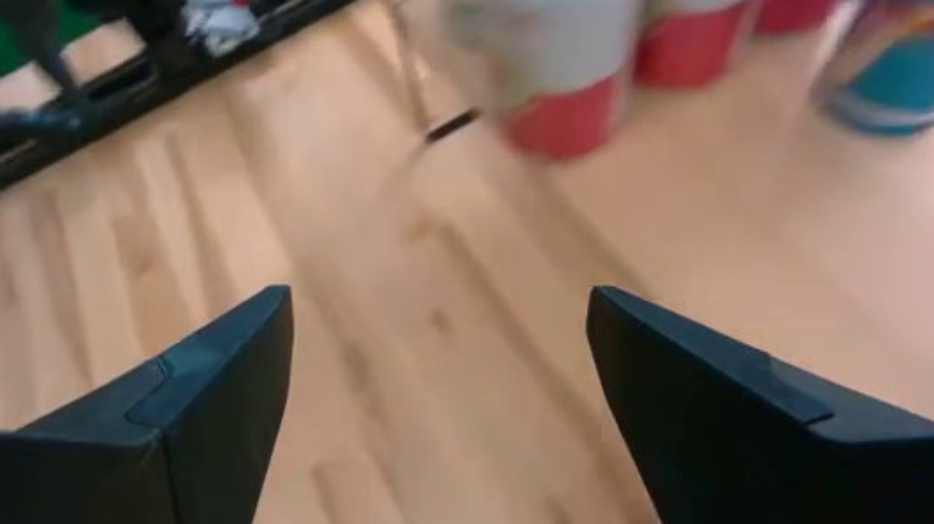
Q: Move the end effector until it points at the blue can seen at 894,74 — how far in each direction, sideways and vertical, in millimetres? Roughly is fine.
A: right 196 millimetres, up 30 millimetres
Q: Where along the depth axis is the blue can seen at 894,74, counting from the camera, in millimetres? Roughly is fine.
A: about 238 millimetres
